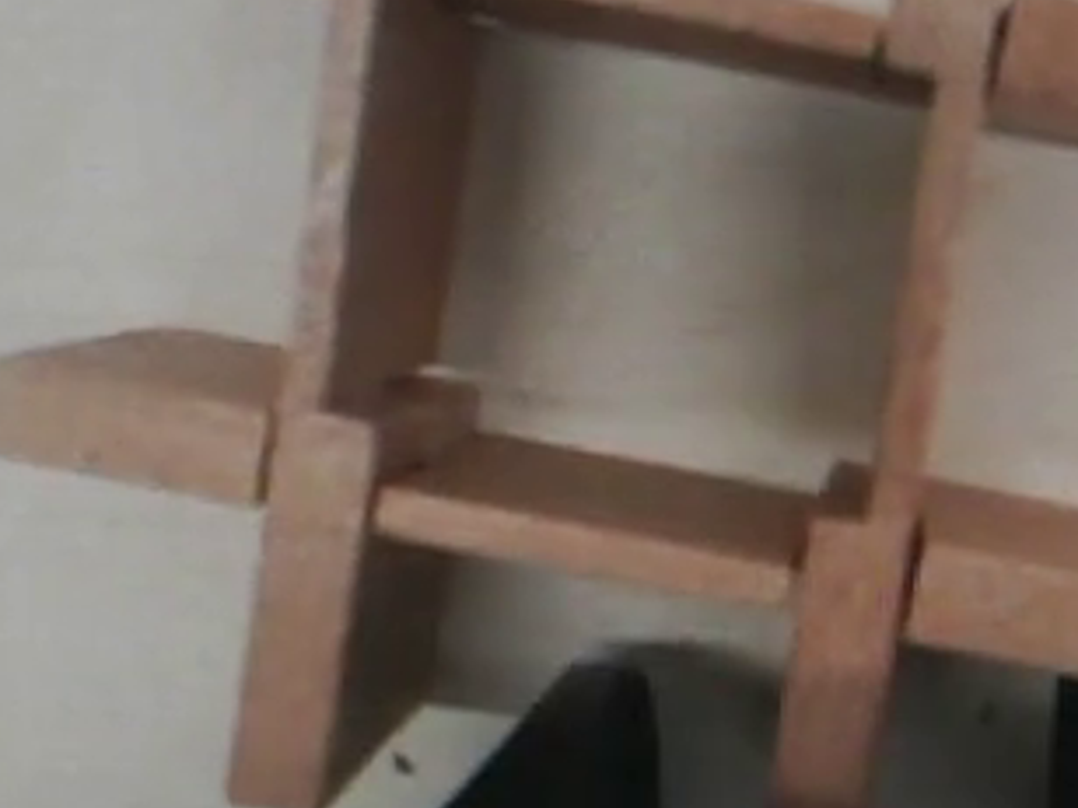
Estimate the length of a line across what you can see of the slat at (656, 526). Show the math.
Real span ≈ 2.5 cm
Edges: (404, 478), (796, 553)
Span in the image = √((796 - 404)² + (553 - 478)²) = 399 px
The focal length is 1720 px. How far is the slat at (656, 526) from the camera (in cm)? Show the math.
Distance = focal length × real span / span in the image = 1720 × 2.5 / 399 = 10.8 cm
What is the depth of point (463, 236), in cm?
12.6
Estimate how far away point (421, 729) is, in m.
0.13
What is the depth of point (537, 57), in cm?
12.4
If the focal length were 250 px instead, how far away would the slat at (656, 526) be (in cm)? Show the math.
Distance = focal length × real span / span in the image = 250 × 2.5 / 399 = 1.6 cm
